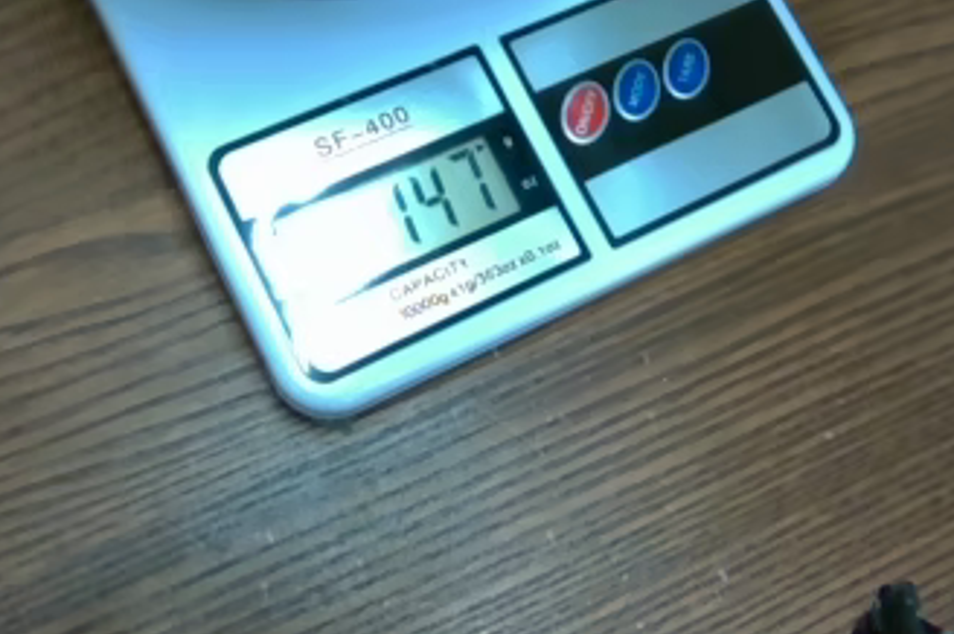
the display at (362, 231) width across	0.02m
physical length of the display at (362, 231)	0.06m
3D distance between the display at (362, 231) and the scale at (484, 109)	0.04m
